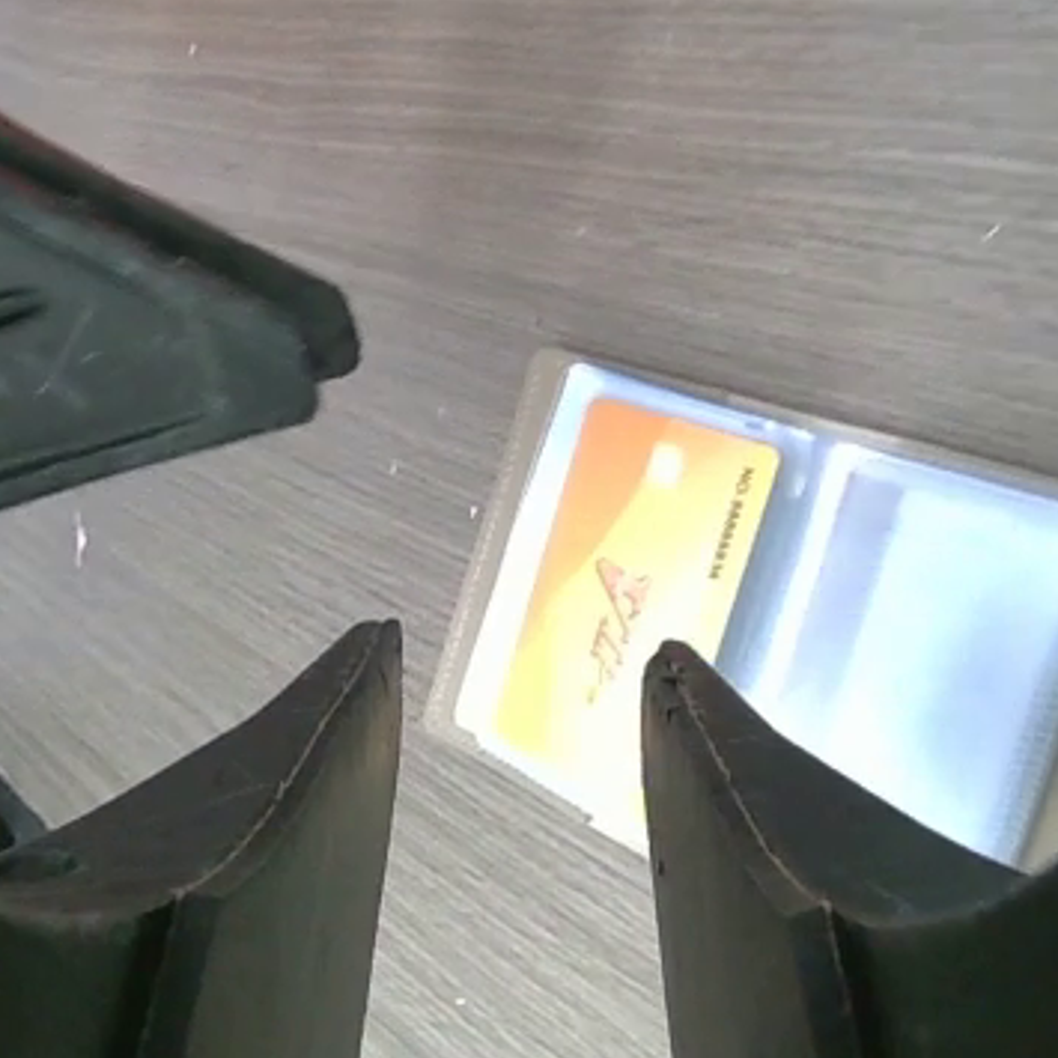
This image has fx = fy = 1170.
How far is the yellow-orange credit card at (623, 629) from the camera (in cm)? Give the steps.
Actual span ≈ 8.5 cm
Edge pixels: (578, 780), (688, 420)
Apparent span = √((688 - 578)² + (780 - 420)²) = 376 px
Depth = focal length · actual span / apparent span = 1170 · 8.5 / 376 = 26.4 cm
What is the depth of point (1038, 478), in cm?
21.7
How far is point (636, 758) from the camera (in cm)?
25.7
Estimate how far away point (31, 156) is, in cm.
18.2
